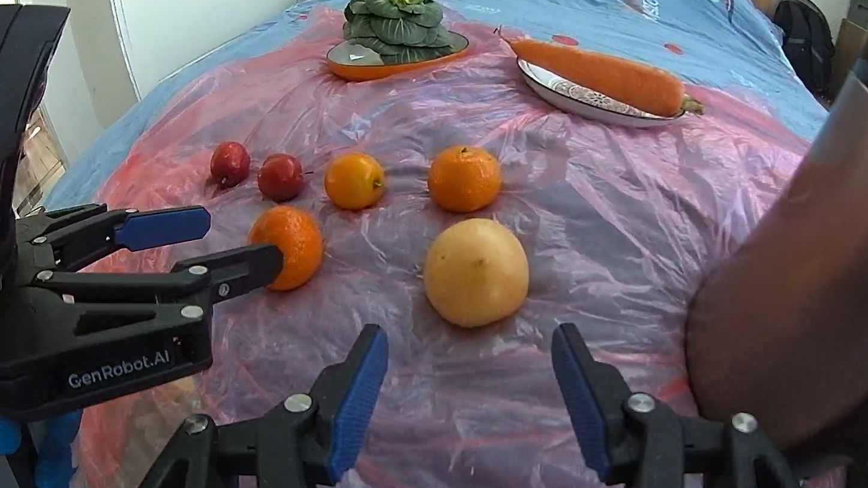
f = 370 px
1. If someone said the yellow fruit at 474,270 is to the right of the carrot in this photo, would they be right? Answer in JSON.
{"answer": "no"}
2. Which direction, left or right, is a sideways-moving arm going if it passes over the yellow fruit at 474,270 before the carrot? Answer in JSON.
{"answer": "right"}
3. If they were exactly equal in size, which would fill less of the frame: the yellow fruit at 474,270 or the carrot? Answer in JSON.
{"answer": "the carrot"}
